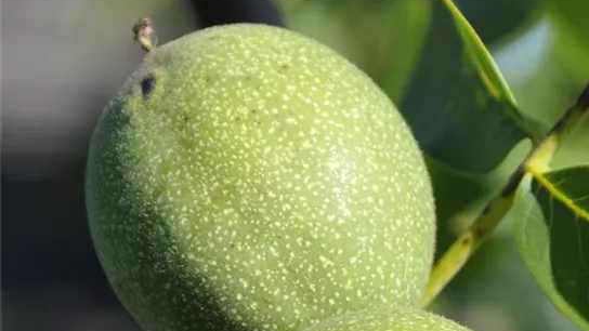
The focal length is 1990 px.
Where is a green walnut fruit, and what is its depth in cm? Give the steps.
Location: (256, 194)
Edges: (87, 174), (431, 213)
Span in pixels = √((431 - 87)² + (213 - 174)²) = 346 px
True span ≈ 4.4 cm
Distance = focal length · true span / span in pixels = 1990 · 4.4 / 346 = 25.3 cm
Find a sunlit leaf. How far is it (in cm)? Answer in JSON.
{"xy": [450, 53], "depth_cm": 30.4}
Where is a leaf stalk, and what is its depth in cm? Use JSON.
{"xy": [576, 108], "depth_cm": 26.2}
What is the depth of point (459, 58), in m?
0.300
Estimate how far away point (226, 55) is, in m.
0.254
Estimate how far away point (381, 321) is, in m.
0.241
